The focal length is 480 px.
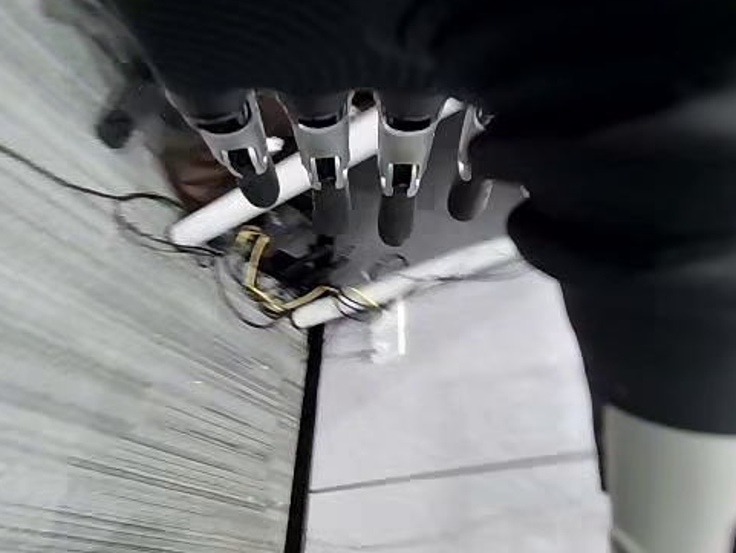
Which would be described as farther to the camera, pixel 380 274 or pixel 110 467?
pixel 380 274

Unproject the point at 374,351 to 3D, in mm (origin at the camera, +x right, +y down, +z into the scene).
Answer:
(11, 164, 1030)

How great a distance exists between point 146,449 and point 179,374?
137 mm

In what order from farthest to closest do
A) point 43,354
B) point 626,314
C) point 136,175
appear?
1. point 136,175
2. point 43,354
3. point 626,314

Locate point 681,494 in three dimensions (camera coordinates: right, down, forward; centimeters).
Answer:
(5.0, 3.5, 7.5)

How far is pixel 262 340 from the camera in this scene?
3.453 ft

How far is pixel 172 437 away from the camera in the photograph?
0.80 m

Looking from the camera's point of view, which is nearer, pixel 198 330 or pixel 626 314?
pixel 626 314

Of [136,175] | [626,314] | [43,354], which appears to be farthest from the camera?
[136,175]

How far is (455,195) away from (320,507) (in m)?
0.87

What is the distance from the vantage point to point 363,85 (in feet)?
0.26

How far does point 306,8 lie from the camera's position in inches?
2.51

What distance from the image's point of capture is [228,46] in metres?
0.07

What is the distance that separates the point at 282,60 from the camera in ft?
0.24

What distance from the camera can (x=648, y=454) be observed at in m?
0.07

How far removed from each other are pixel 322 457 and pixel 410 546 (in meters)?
0.25

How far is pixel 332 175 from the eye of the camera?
162 mm

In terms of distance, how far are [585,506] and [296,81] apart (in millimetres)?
794

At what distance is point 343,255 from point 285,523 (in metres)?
0.63

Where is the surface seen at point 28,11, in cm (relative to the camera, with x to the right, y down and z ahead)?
(-55.8, -43.5, 78.3)

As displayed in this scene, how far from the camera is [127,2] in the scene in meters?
0.07

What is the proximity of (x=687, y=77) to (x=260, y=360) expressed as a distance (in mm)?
1047

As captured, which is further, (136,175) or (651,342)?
(136,175)
